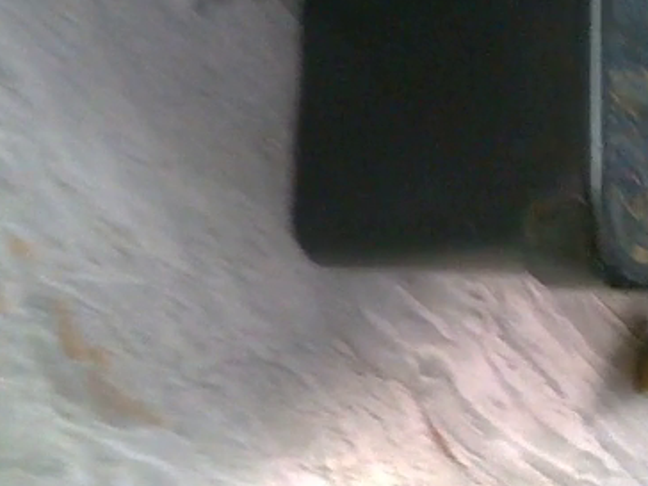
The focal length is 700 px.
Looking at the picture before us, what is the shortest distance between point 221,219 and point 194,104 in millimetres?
26

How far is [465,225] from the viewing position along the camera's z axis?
119 millimetres

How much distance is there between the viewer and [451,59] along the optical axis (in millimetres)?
123

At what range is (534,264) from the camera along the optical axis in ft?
0.35

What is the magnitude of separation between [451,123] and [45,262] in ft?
0.27

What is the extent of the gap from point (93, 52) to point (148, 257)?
0.04m

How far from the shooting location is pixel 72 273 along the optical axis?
5.61 inches

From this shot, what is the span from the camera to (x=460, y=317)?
0.651ft

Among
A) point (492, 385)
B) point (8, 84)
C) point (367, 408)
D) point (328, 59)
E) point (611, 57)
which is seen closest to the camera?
point (611, 57)

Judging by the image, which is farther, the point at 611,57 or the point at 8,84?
the point at 8,84

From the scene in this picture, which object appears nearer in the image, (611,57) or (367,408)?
(611,57)

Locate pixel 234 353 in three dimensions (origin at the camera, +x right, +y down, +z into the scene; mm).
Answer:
(-20, 25, 161)

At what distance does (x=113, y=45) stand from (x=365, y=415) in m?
0.10

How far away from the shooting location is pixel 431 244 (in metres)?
0.13

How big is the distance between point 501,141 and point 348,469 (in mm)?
102

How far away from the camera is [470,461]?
0.657 ft

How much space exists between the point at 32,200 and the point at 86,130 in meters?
0.02

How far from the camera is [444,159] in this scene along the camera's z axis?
12.4 centimetres

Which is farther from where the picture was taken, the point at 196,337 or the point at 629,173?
the point at 196,337

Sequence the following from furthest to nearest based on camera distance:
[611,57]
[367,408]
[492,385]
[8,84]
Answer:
[492,385]
[367,408]
[8,84]
[611,57]

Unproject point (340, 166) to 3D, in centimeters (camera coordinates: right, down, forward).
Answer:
(0.4, -1.7, 15.4)

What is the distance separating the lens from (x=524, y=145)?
10.6 cm

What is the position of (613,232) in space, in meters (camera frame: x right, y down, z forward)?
(0.042, -0.002, 0.099)
